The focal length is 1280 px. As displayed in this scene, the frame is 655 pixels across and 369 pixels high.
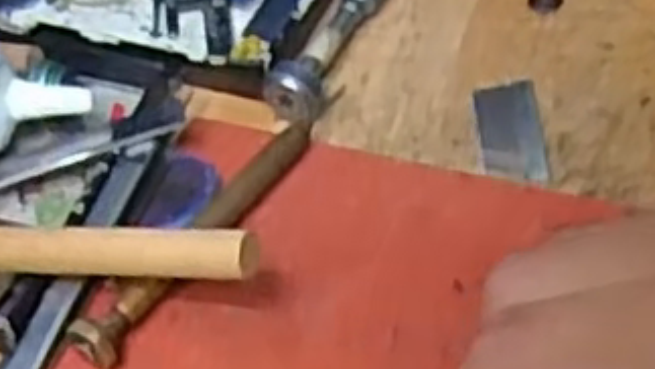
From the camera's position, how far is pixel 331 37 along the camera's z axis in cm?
38.7

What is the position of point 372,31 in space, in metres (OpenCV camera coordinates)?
(0.014, -0.048, 0.402)

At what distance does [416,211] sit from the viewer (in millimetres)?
346

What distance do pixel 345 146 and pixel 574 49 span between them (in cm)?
7.9

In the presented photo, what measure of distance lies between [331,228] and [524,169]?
0.061m

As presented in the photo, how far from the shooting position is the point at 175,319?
0.333 m

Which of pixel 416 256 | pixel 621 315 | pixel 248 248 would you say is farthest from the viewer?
pixel 416 256

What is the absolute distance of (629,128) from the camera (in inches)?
14.39

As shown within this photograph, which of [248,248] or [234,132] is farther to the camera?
[234,132]

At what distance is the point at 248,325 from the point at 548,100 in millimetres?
115

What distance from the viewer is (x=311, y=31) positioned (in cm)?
38.9

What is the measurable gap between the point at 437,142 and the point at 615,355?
145mm

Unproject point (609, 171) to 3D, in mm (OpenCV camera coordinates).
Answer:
(79, -4, 357)

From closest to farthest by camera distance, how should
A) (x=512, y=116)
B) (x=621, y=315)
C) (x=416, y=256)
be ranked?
(x=621, y=315) → (x=416, y=256) → (x=512, y=116)

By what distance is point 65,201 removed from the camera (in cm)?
36.4

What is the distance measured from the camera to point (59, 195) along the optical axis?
0.366m

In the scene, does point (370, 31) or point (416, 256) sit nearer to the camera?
point (416, 256)

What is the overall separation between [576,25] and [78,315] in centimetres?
17.5

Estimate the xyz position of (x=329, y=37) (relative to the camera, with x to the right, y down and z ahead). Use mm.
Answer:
(1, -45, 387)

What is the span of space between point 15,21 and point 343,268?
149mm

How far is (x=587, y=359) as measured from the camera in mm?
236

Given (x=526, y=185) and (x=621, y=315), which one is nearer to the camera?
(x=621, y=315)

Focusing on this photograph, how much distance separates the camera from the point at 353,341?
324mm
